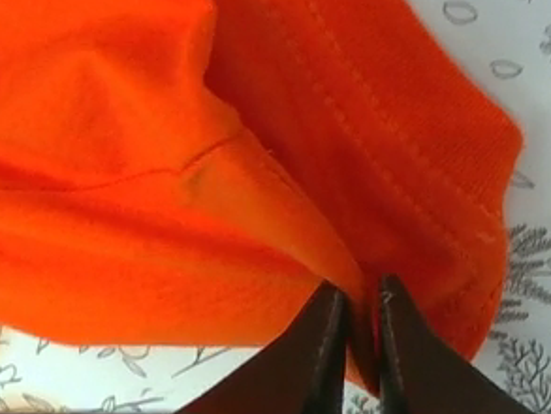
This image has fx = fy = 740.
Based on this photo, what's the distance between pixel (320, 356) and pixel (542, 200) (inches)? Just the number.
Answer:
2.8
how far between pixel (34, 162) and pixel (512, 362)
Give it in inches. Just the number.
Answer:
4.7
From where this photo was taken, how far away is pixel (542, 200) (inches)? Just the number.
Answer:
6.1
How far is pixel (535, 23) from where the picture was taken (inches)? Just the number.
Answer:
5.7
